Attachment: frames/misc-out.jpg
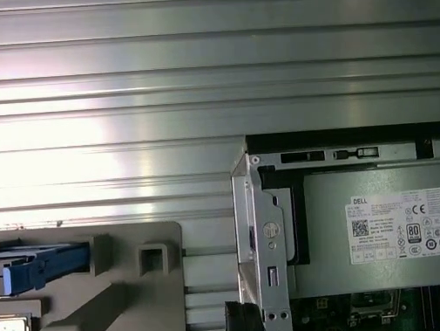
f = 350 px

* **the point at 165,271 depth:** 0.320 metres
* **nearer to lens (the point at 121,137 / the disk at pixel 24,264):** the disk at pixel 24,264
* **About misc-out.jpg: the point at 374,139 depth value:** 0.211 metres
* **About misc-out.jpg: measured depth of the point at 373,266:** 0.211 metres
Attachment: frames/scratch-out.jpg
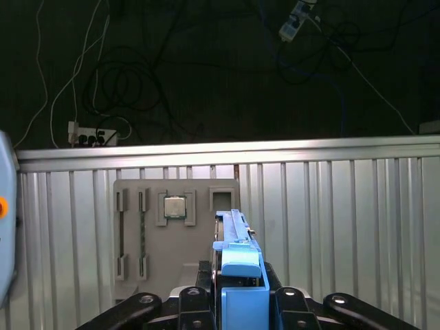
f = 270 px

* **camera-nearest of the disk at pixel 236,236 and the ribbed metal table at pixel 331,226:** the disk
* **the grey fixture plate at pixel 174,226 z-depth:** 0.451 metres
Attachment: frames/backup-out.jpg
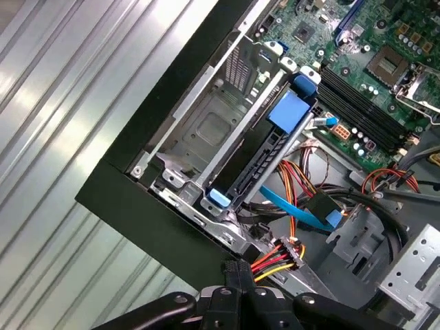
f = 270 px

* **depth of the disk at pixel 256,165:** 0.207 metres
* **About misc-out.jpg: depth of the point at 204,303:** 0.358 metres
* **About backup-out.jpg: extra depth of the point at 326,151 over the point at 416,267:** 0.151 metres
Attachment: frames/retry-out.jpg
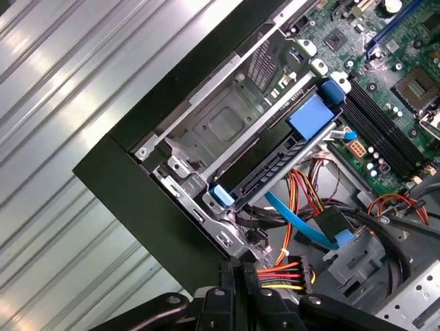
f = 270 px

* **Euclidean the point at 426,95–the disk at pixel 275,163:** 0.254 metres
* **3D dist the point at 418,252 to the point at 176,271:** 0.222 metres
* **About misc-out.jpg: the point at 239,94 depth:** 0.387 metres
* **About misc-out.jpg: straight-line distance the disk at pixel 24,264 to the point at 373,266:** 0.219 metres
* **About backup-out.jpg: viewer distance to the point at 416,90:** 0.337 metres
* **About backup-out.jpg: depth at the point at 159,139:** 0.191 metres
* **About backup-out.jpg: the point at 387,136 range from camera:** 0.333 metres
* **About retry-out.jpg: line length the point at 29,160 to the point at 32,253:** 0.123 metres
